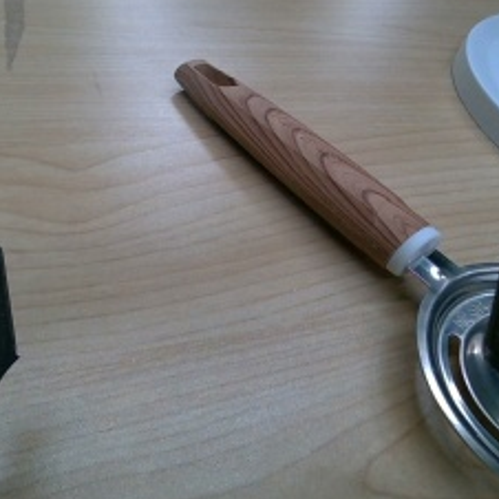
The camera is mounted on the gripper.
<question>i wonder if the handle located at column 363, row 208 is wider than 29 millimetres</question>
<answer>no</answer>
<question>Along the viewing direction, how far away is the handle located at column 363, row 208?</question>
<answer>144 millimetres</answer>
